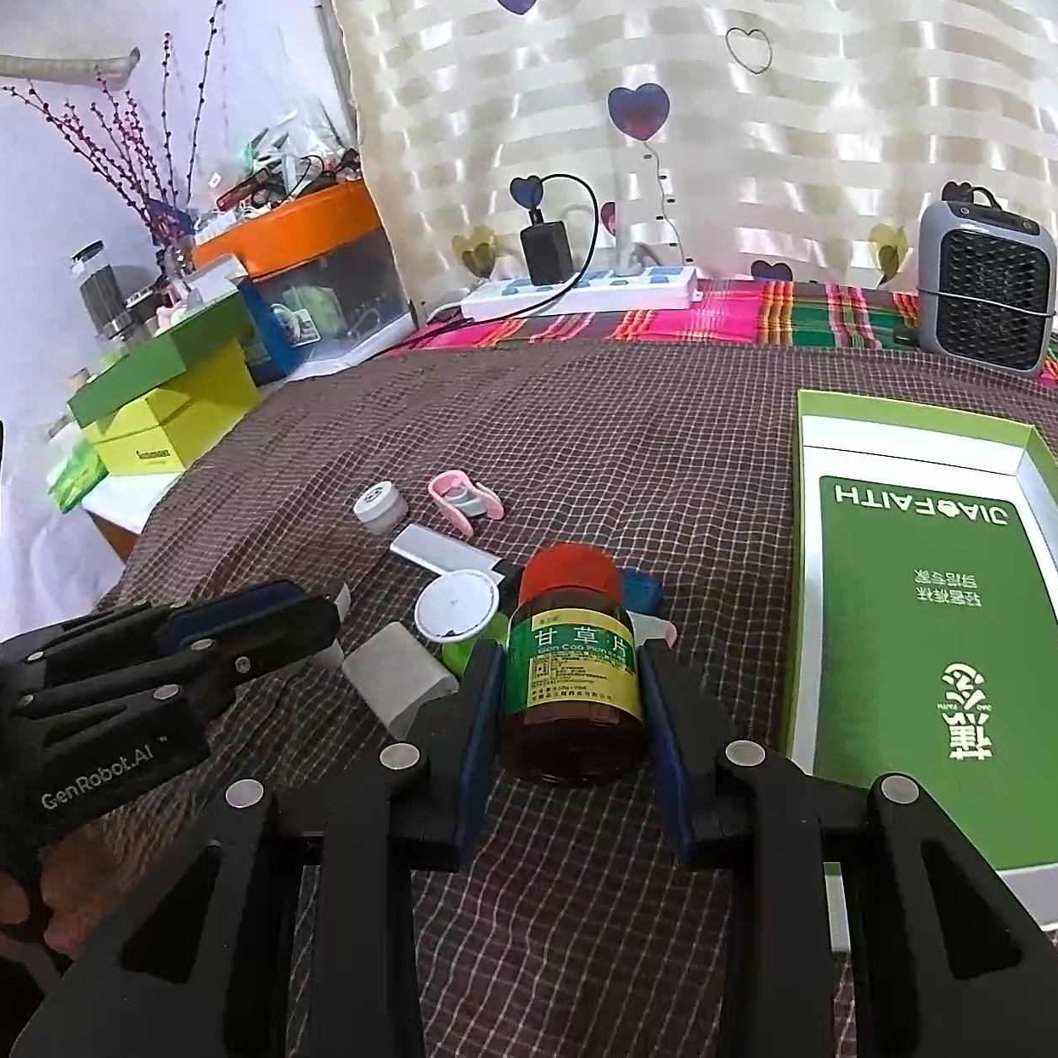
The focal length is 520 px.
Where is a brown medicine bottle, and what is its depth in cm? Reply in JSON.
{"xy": [570, 695], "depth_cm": 9.5}
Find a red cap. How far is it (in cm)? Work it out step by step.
Pixel: (560, 565)
Edge pixels: (522, 574), (618, 573)
Apparent size = sqrt((618 - 522)^2 + (574 - 573)^2) = 96 px
Real size: about 2.4 cm
Depth = focal length * real size / apparent size = 520 * 2.4 / 96 = 13.0 cm
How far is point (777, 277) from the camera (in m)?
0.494
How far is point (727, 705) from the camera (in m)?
0.168
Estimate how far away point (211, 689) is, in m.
0.106
